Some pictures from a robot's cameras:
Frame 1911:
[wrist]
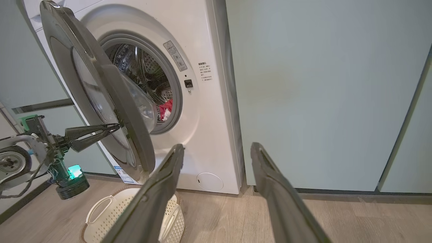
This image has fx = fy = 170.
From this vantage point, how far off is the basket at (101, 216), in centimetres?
Approximately 55.5 cm.
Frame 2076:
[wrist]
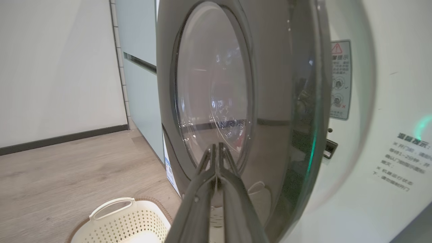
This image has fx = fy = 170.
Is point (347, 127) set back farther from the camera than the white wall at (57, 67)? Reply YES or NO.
NO.
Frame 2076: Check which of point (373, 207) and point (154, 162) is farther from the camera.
Point (154, 162).
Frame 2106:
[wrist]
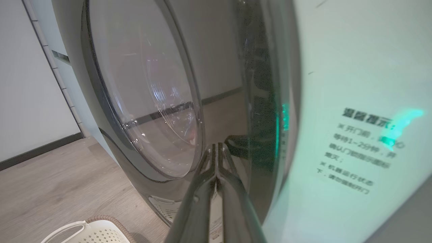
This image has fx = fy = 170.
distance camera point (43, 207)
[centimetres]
Approximately 56.9 cm.
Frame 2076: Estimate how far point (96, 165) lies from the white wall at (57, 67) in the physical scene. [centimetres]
Approximately 54.3 cm.
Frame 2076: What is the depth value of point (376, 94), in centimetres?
Approximately 13.3 cm.
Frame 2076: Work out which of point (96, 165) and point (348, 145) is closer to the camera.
Point (348, 145).
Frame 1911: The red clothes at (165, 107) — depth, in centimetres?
Approximately 68.8 cm.
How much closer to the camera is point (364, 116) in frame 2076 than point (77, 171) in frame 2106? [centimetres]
57.9 cm.
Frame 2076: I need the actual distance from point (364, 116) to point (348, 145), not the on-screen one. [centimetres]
Approximately 3.4 cm.
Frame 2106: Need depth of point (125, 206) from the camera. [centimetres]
Approximately 59.8 cm.
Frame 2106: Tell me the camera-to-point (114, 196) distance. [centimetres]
Approximately 63.1 cm.
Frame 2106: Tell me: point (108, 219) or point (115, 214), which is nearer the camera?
Point (108, 219).
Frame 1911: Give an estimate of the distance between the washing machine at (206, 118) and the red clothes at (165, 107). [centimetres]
Approximately 26.1 cm.
